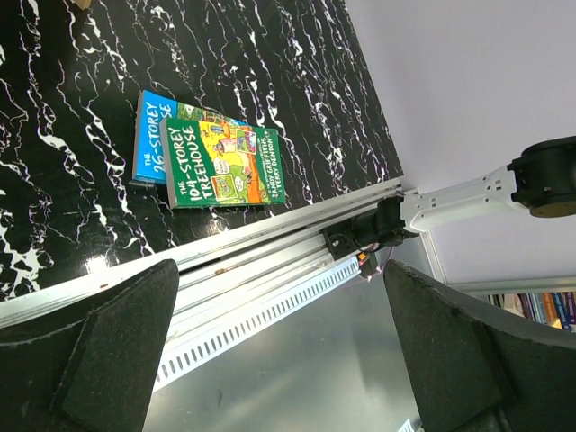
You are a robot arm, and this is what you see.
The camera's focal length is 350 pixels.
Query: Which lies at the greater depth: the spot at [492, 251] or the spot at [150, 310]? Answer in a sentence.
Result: Of the pair the spot at [492, 251] and the spot at [150, 310], the one farther out is the spot at [492, 251].
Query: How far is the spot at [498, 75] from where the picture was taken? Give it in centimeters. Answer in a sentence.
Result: Measured from the camera, the spot at [498, 75] is 77.0 centimeters away.
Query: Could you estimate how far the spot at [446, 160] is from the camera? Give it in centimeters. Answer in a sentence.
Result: The spot at [446, 160] lies at roughly 89.4 centimeters from the camera.
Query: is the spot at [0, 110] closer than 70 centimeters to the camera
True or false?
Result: true
